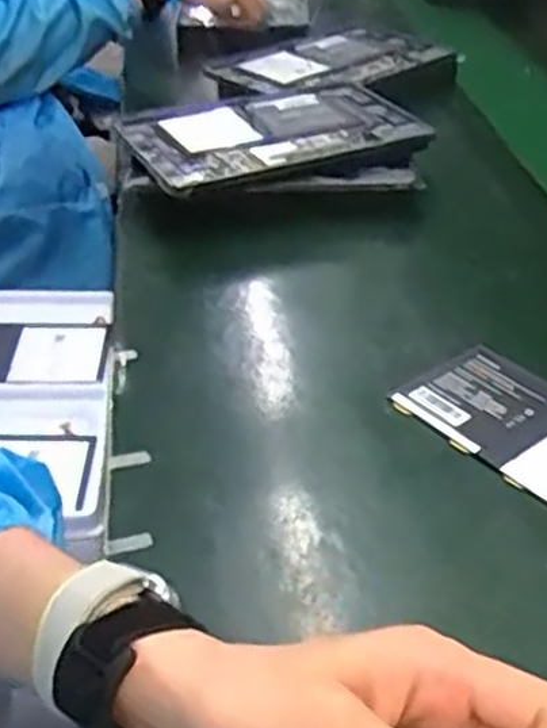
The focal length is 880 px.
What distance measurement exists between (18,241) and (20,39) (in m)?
0.322

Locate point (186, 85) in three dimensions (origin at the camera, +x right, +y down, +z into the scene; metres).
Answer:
(-0.097, -0.314, 1.049)

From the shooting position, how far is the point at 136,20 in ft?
3.540

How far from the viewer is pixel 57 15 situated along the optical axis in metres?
1.038

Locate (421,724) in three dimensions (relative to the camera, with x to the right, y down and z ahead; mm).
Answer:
(45, 111, 260)

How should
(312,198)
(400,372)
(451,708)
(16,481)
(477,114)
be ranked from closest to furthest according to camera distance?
(451,708), (16,481), (400,372), (312,198), (477,114)

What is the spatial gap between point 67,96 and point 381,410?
0.996m

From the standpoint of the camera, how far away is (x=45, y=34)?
103.4cm

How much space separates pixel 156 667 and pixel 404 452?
294 mm

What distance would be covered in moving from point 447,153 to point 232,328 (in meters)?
0.384

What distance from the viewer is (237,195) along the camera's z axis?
30.16 inches

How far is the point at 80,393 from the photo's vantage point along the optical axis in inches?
29.36

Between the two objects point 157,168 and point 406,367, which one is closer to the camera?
point 406,367

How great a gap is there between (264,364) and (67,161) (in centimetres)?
76.2

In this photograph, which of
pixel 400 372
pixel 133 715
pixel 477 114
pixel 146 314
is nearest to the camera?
pixel 133 715

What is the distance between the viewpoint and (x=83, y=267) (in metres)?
1.316

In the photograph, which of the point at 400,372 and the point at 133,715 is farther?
the point at 400,372

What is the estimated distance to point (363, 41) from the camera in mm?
1121

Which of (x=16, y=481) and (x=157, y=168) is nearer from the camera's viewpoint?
(x=16, y=481)

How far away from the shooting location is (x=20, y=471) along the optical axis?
1.372ft

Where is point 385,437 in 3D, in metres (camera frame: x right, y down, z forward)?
(0.071, 0.047, 0.555)

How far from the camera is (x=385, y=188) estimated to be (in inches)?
30.95

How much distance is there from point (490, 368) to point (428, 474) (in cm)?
10.6
